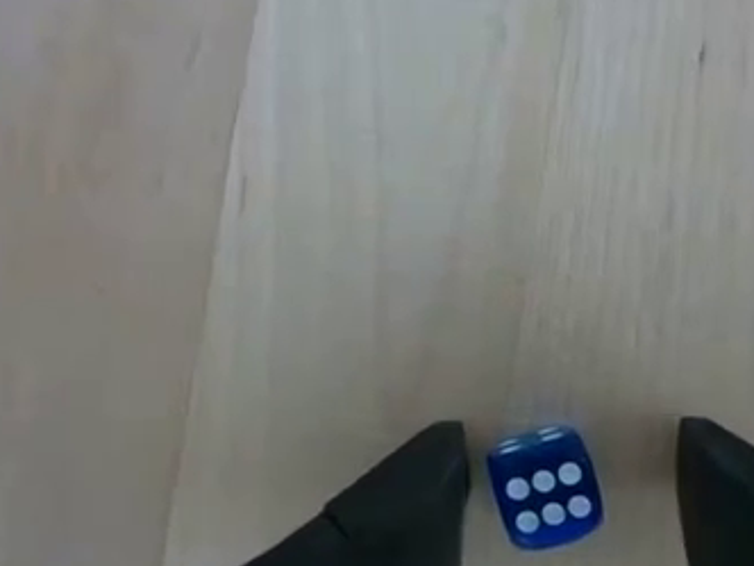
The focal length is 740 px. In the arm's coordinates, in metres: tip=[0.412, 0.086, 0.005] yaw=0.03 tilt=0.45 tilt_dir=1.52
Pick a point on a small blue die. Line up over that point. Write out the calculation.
Small blue die: at (541, 471)
Where the gripper would land: (558, 453)
Offset right in the picture ≈ -0.004 m
Offset up in the picture ≈ -0.002 m
Picture right, in the arm's axes = (cos(yaw), sin(yaw)) = (cos(0.03), sin(0.03)) = (1.000, 0.030)
Picture up, in the arm's axes = (-sin(yaw), cos(yaw)) = (-0.030, 1.000)
Move = offset right × picture right + offset up × picture up = -0.004 × (1.000, 0.030) + (-0.002) × (-0.030, 1.000) = (-0.004, -0.002) m
Target = tip + move = (0.412, 0.086) + (-0.004, -0.002) = (0.408, 0.084) m
Distance to move = √((-0.004)² + (-0.002)²) = 0.004 m
Already lined up (within 0.02 m)? 0.004 < 0.02, so yes
